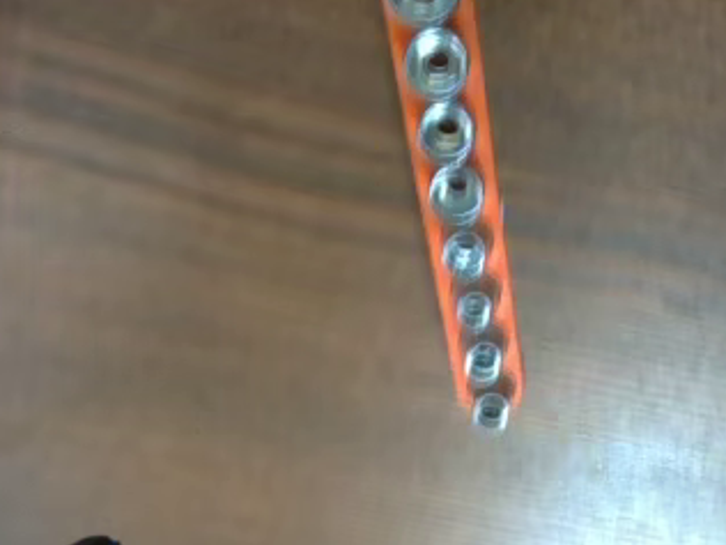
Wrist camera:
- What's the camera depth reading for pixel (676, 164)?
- about 16.2cm
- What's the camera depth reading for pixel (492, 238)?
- about 16.3cm
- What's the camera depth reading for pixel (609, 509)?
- about 19.4cm
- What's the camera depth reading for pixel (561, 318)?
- about 17.8cm
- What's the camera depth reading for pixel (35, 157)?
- about 18.5cm
